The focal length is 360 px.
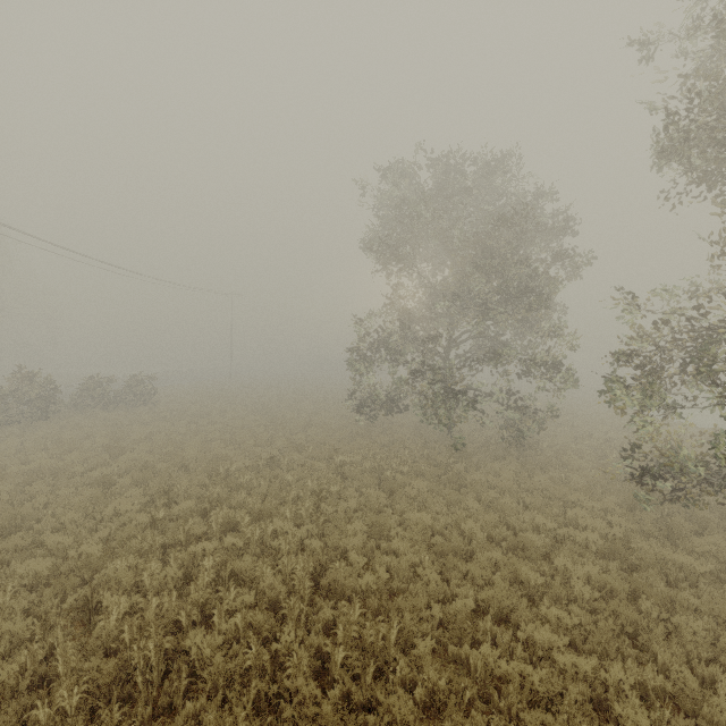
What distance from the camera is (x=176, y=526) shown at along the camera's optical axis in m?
9.57

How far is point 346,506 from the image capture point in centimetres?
1089

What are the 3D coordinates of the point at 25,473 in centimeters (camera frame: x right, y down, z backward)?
(-1262, 413, -1357)

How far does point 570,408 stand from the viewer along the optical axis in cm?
3106

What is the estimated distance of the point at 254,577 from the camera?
791 centimetres

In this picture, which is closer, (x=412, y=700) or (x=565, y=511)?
(x=412, y=700)

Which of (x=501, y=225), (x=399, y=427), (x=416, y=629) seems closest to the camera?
(x=416, y=629)

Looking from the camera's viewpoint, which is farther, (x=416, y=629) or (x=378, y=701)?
(x=416, y=629)

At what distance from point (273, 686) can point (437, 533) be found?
589 cm

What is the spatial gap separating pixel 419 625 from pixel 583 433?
18.6m

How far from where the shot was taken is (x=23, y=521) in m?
9.92

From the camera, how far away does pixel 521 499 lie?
12164mm

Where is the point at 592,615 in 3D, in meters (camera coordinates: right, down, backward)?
(4.23, 4.65, -6.69)

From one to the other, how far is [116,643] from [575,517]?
11.2 meters

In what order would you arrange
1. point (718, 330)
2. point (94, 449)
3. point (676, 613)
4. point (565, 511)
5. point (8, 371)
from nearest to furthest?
point (676, 613)
point (718, 330)
point (565, 511)
point (94, 449)
point (8, 371)

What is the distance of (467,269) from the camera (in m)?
14.1

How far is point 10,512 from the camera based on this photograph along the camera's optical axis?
964cm

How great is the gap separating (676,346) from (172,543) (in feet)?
45.7

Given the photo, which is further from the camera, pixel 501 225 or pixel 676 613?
pixel 501 225

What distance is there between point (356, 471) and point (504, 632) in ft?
27.0
